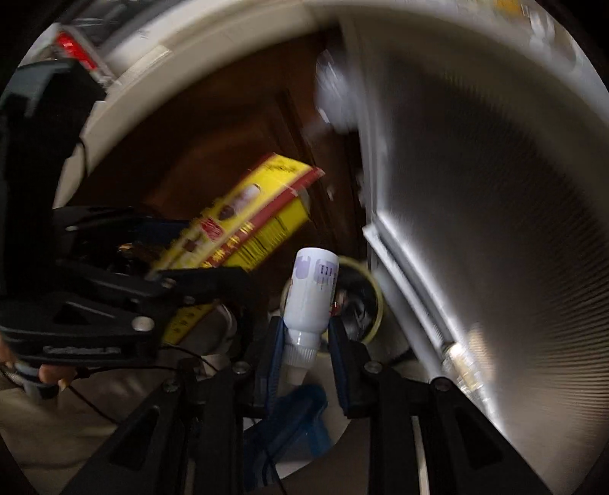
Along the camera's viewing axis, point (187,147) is 213 millimetres out.
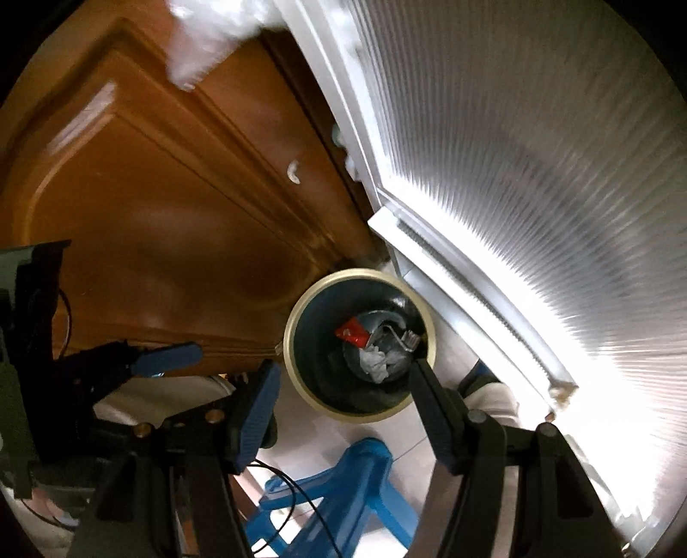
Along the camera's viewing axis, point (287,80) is 147 millimetres out.
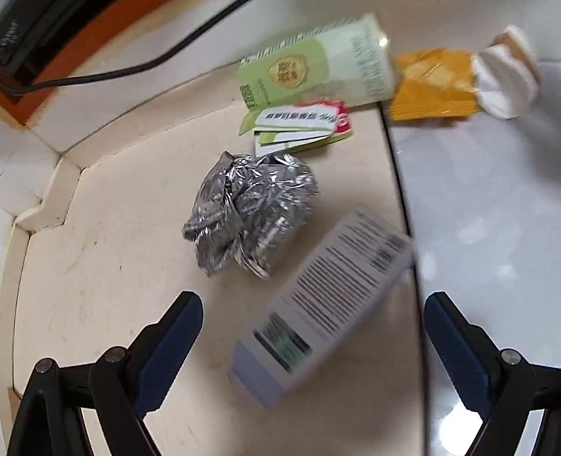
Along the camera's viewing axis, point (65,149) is 303 millimetres out.
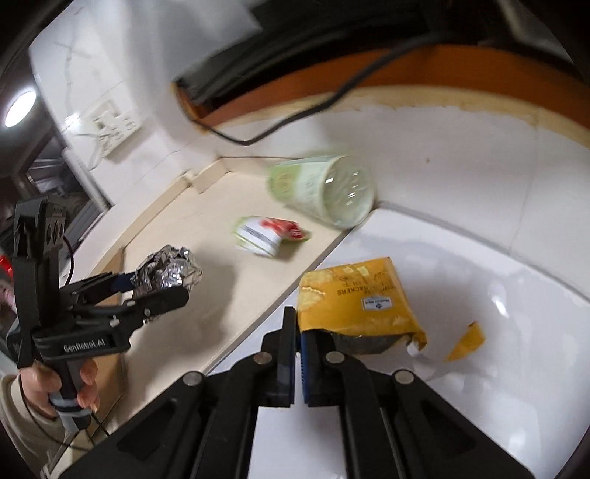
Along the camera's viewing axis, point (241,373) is 69 millimetres out.
